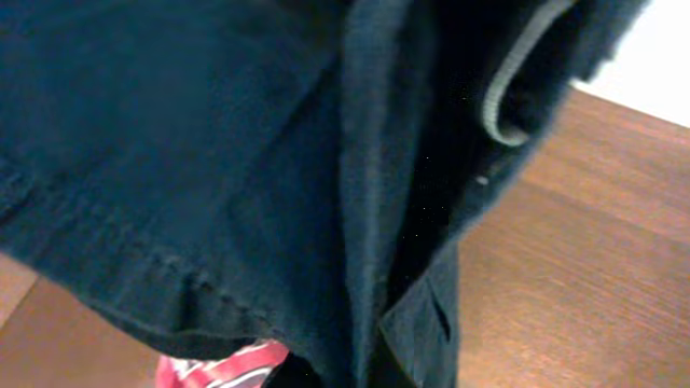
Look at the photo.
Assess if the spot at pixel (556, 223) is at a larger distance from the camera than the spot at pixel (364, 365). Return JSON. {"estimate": true}
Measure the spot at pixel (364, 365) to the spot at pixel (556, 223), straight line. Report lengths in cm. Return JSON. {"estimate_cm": 41}
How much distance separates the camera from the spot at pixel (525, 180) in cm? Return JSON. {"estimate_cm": 41}
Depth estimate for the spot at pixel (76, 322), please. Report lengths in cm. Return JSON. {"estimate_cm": 38}
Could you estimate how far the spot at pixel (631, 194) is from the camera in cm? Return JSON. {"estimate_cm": 40}
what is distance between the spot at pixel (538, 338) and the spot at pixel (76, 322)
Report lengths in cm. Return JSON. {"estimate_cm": 49}
